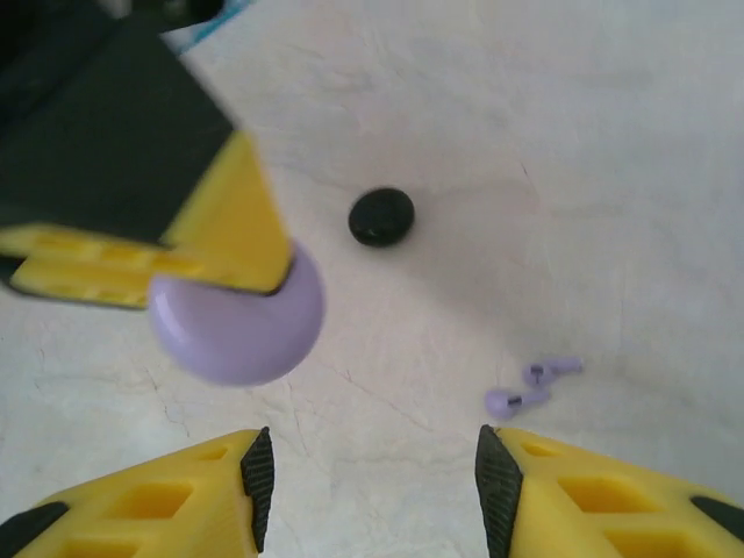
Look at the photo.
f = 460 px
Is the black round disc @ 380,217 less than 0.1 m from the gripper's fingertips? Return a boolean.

false

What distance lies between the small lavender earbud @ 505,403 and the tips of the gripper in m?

0.162 m

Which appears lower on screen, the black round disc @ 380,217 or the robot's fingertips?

the robot's fingertips

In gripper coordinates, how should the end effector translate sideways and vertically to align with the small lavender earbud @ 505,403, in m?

right by 0.070 m / down by 0.089 m

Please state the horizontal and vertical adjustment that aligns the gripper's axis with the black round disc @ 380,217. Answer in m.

right by 0.007 m / down by 0.031 m

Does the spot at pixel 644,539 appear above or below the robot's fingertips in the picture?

below

